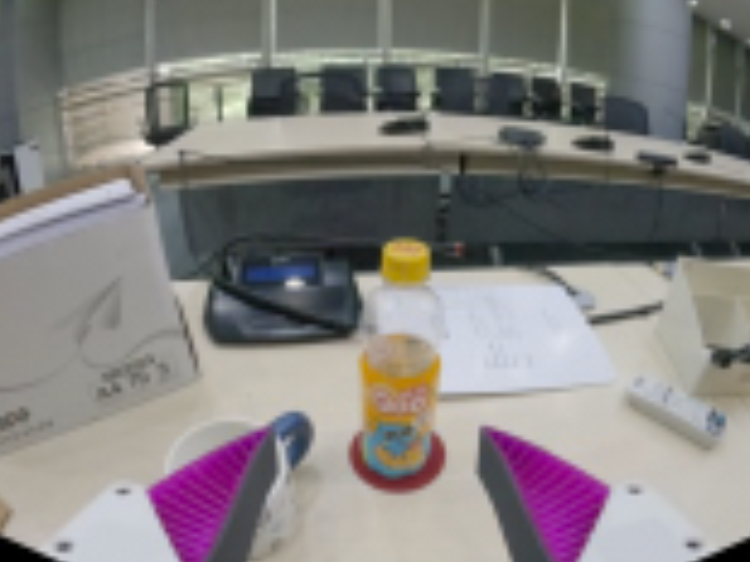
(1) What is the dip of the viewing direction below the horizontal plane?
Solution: 30°
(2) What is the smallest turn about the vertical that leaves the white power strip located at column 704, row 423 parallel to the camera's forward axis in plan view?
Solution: 41°
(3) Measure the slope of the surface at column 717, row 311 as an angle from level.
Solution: 85°
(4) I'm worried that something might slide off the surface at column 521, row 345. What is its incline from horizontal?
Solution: 3°
